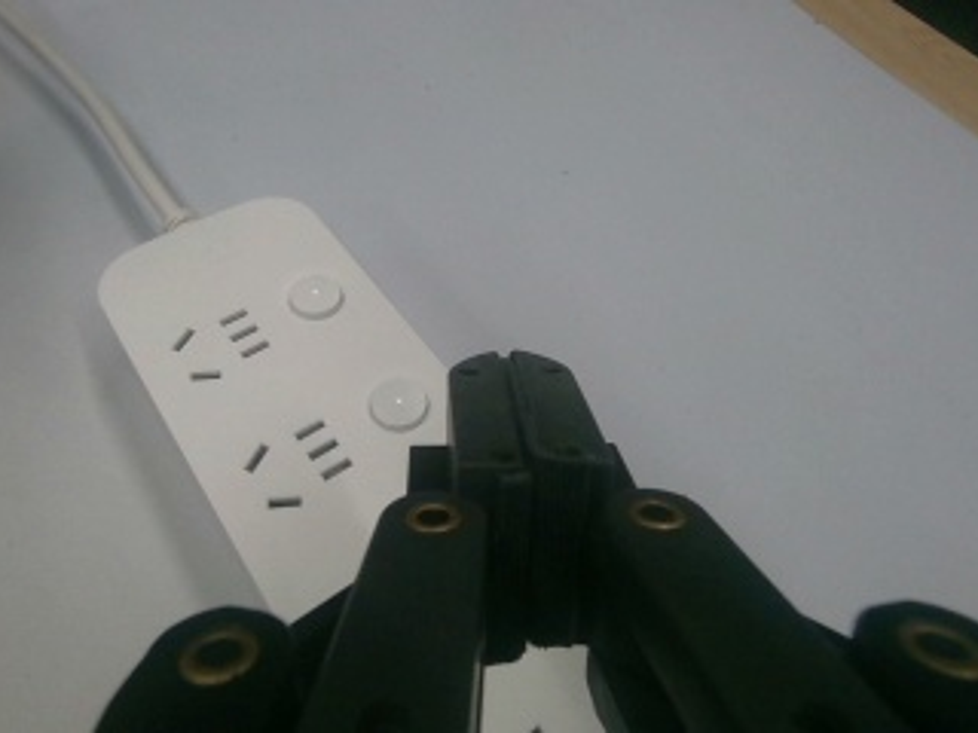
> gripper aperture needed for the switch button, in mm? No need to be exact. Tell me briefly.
15 mm wide.
